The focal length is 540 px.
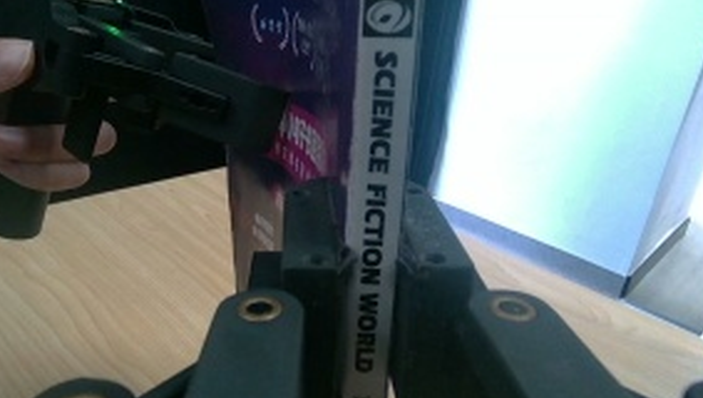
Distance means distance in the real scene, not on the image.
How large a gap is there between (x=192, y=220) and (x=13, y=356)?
233 millimetres

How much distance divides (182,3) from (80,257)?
1004 millimetres

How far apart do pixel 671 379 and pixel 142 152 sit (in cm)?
125.1

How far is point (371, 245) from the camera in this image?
7.6 centimetres

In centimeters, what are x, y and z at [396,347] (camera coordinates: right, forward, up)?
(0.6, 8.1, -2.2)

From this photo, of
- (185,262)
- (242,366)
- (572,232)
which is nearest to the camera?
(242,366)

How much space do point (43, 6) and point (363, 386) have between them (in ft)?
0.521

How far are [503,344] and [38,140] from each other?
20.3 centimetres

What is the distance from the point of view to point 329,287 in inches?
3.00

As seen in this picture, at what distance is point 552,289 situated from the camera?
509mm

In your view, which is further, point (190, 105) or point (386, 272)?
point (190, 105)

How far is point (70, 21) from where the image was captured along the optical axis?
164mm

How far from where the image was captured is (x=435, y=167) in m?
2.114

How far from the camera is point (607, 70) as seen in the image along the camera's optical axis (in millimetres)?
1661

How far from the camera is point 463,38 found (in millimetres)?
1945

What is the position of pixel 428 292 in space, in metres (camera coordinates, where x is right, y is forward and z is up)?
(0.010, 0.076, -0.013)

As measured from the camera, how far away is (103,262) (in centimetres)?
45.2

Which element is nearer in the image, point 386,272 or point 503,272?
point 386,272

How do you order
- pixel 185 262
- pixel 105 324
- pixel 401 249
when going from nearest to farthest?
pixel 401 249, pixel 105 324, pixel 185 262

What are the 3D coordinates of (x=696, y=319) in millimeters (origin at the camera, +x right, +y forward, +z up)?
(993, 1644, -348)

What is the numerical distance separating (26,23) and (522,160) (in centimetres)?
185.1

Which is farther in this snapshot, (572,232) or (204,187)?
(572,232)

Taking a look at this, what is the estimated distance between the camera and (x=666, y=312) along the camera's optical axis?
166.4cm
